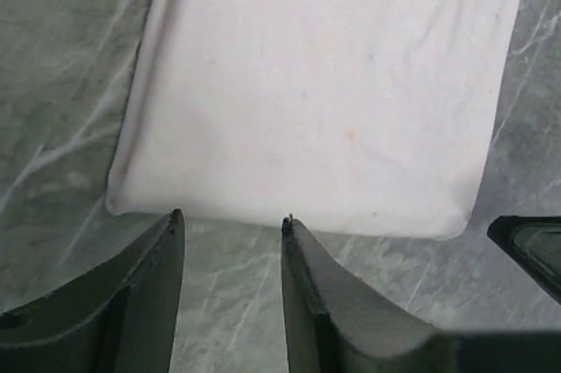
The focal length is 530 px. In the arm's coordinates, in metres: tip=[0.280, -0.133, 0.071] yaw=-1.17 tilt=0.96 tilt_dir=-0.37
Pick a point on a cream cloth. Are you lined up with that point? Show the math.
Cream cloth: at (318, 70)
Where the gripper would land if it went straight down: (137, 190)
Gap right in the picture: about 0.095 m
Gap up in the picture: about 0.036 m
Picture right, in the arm's axes = (cos(yaw), sin(yaw)) = (cos(-1.17), sin(-1.17)) = (0.390, -0.921)
Picture up, in the arm's axes = (-sin(yaw), cos(yaw)) = (0.921, 0.390)
Move = gap right * picture right + gap up * picture up = 0.095 * (0.390, -0.921) + 0.036 * (0.921, 0.390) = (0.070, -0.073) m
New position = tip + move = (0.280, -0.133) + (0.070, -0.073) = (0.350, -0.206) m
Length of the move = sqrt(0.070^2 + (-0.073)^2) = 0.101 m
Lined up (within 0.02 m)? 0.101 >= 0.02, so no
